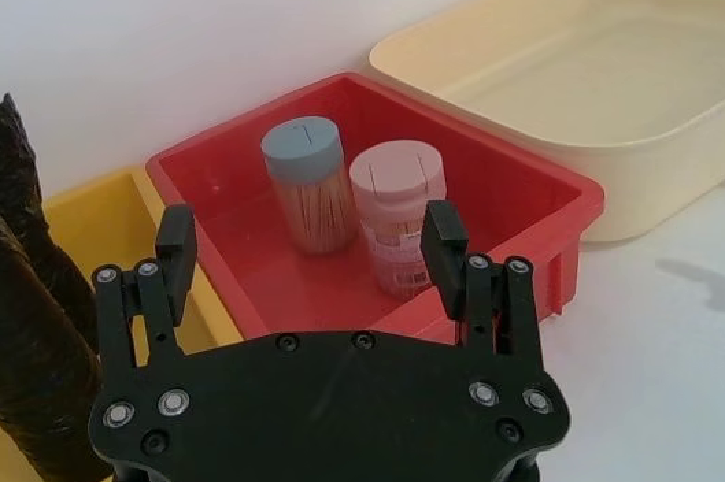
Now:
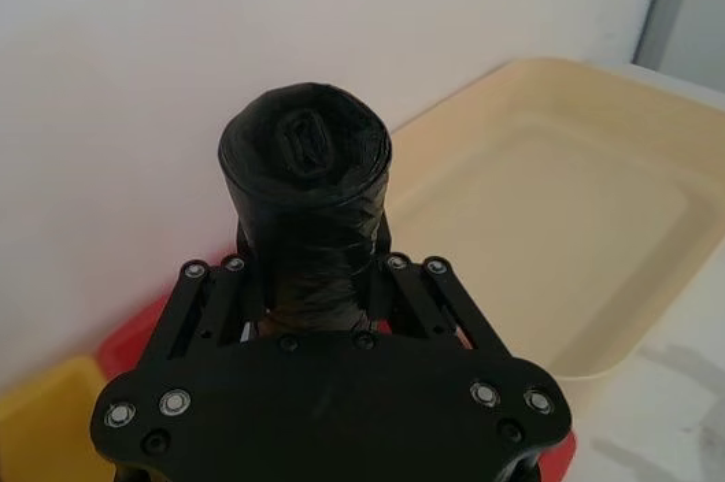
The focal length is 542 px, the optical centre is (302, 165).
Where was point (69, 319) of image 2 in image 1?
[127, 135]
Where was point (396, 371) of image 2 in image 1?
on the gripper
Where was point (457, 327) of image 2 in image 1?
on the gripper
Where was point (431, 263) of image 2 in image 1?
on the gripper
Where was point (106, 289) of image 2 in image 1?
[160, 111]
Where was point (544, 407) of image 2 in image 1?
on the gripper
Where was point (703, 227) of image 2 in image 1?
out of view
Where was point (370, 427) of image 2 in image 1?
on the gripper
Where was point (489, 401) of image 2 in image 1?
on the gripper
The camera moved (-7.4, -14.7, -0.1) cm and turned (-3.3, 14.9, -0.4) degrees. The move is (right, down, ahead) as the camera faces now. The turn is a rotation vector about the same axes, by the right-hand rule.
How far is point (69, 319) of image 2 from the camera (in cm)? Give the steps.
Same point in image 1: (127, 135)
Lens distortion: small
Without the rotation = (127, 135) rotated by (3.3, -14.9, 0.4) degrees = (-48, 95)
Shift in y = 95 - 319 = -224 px
Pixels from centre = 95 - 165 = -70 px
Depth = (focal length × move down - pixels from centre × move ahead) / shift = (542 × (-14.7) - (-70) × (-0.1)) / (-224) = (-7967.4 - 7) / (-224) = -7974.4 / (-224) = 35.6 cm
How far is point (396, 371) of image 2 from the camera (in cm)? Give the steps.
Same point in image 1: it moves with the camera, so can't triangulate
Depth ≈ 11.1 cm
